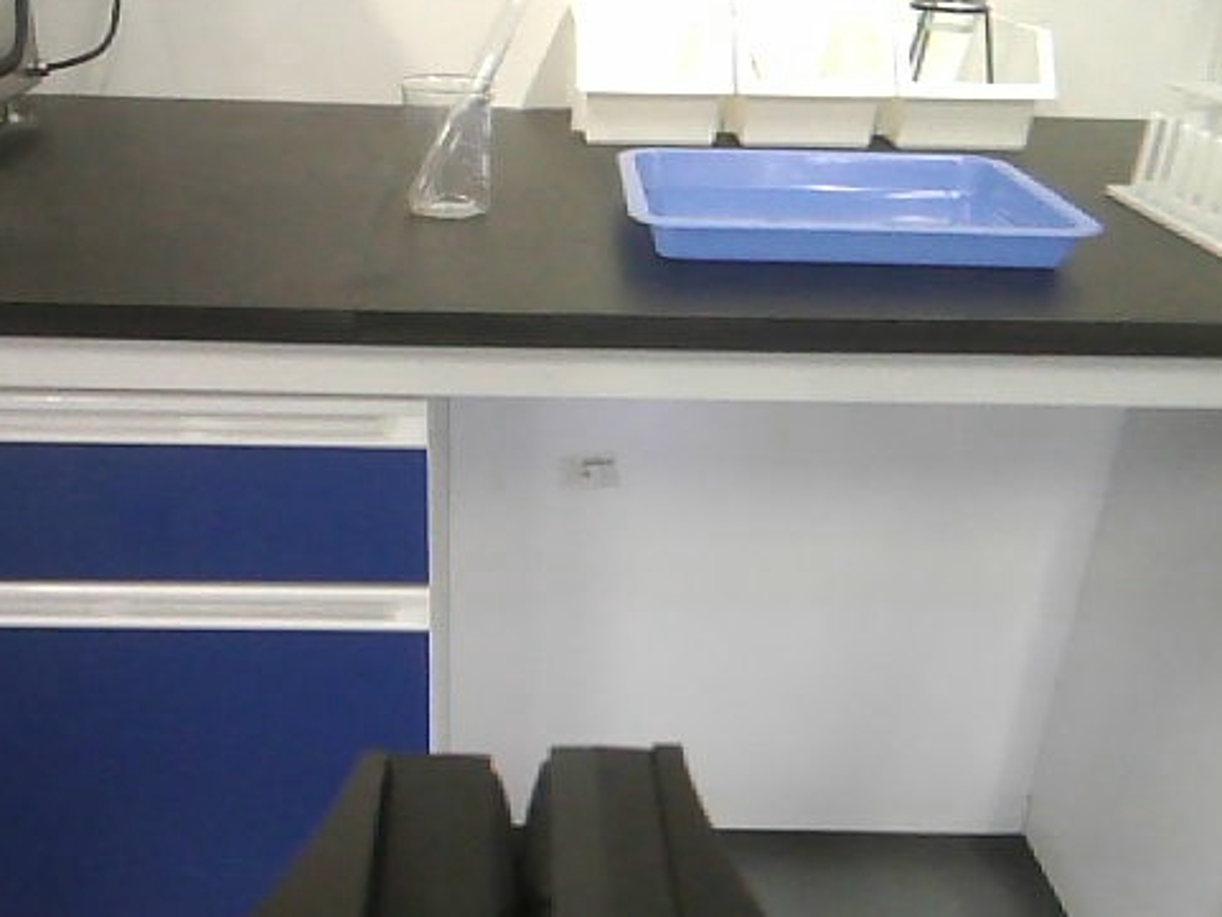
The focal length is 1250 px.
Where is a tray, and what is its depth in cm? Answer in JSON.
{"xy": [832, 196], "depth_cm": 105.6}
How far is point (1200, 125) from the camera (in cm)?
99.4
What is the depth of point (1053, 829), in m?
1.35
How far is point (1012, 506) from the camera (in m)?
1.25
